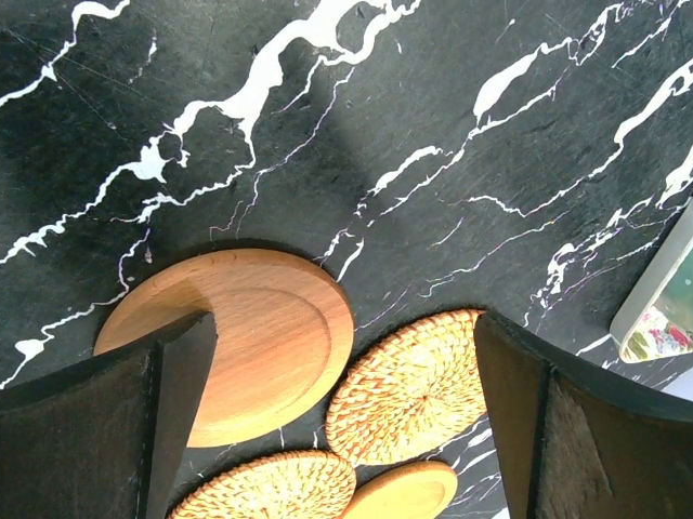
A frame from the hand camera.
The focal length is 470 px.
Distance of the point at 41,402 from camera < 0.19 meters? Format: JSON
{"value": true}
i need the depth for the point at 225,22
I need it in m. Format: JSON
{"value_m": 0.112}
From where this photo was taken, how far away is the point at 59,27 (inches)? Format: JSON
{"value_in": 4.0}
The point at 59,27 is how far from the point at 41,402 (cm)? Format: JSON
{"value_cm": 7.8}
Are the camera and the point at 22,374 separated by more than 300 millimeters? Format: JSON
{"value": false}
